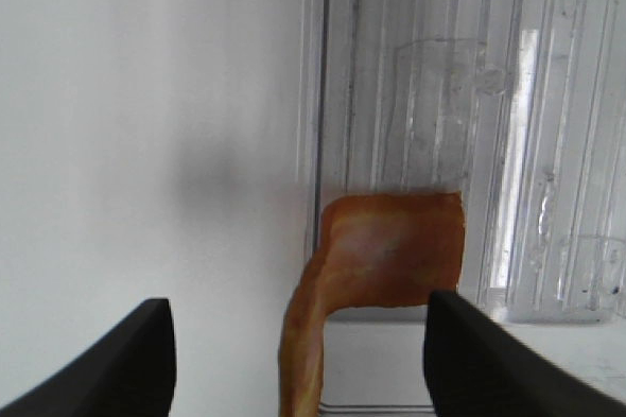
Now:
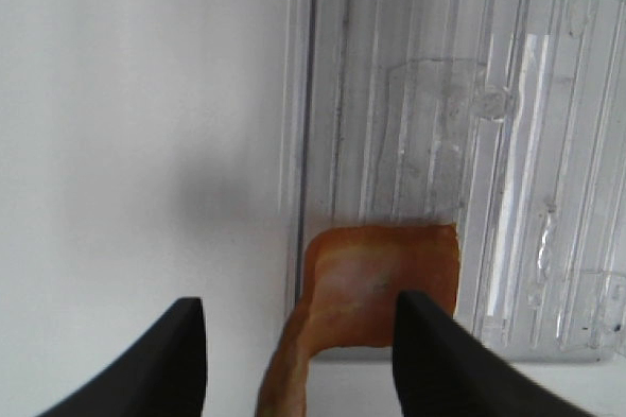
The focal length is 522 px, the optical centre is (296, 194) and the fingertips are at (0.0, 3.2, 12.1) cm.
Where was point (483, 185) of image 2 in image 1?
[485, 156]
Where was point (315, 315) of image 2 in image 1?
[330, 277]
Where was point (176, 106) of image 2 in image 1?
[203, 87]
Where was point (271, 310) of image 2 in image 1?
[289, 269]
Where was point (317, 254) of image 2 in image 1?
[332, 220]
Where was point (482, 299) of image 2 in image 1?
[486, 263]
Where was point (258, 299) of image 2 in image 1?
[277, 263]
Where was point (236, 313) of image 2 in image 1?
[256, 276]
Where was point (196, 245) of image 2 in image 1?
[220, 215]
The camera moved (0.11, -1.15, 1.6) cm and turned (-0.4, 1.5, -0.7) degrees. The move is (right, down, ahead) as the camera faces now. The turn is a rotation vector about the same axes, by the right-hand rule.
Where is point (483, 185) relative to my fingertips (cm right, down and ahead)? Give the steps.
Same point in image 1: (485, 156)
Lens distortion: small
Corrected for the turn = (485, 156) rotated by (0.4, -1.5, 0.7) degrees = (470, 155)
Parallax in y = 155 − 185 = -30 px
Pixels from centre = 155 − 194 = -39 px
Depth = (focal length × move down − pixels from centre × move ahead) / parallax = (522 × (-1.15) − (-39) × 1.6) / (-30) = (-600.3 − (-62.4)) / (-30) = -537.9 / (-30) = 17.9 cm
Right of the camera = (x − centre x) × depth / focal length = (483 − 296) × 17.9 / 522 = 6.4 cm
Down from the camera = (y − centre y) × depth / focal length = (185 − 194) × 17.9 / 522 = -0.3 cm
Offset = (right, down, depth) − fingertips = (6.4, -0.3, 17.9) − (0.0, 3.2, 12.1) = (6.4, -3.5, 5.8) cm
Would closing now pinch that exact spot? no
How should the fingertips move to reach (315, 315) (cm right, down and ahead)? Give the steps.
Same point in image 1: (330, 277)
Lens distortion: small
Corrected for the turn = (330, 277) rotated by (0.4, -1.5, 0.7) degrees = (315, 273)
Parallax in y = 273 − 315 = -42 px
Pixels from centre = 273 − 194 = 79 px
Depth = (focal length × move down − pixels from centre × move ahead) / parallax = (522 × (-1.15) − 79 × 1.6) / (-42) = (-600.3 − 126.4) / (-42) = -726.7 / (-42) = 17.3 cm
Right of the camera = (x − centre x) × depth / focal length = (315 − 296) × 17.3 / 522 = 0.6 cm
Down from the camera = (y − centre y) × depth / focal length = (315 − 194) × 17.3 / 522 = 4.0 cm
Offset = (right, down, depth) − fingertips = (0.6, 4.0, 17.3) − (0.0, 3.2, 12.1) = (0.6, 0.8, 5.2) cm
Would closing now pinch that exact spot? no
